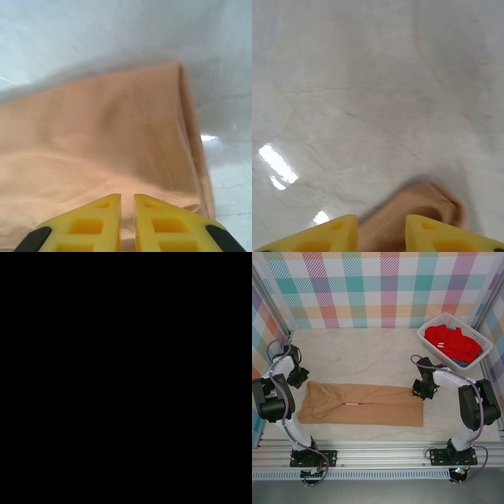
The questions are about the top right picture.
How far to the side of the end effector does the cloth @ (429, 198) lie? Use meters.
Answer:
0.029m to the right
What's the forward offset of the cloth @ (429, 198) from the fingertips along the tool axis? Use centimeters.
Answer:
3.7cm
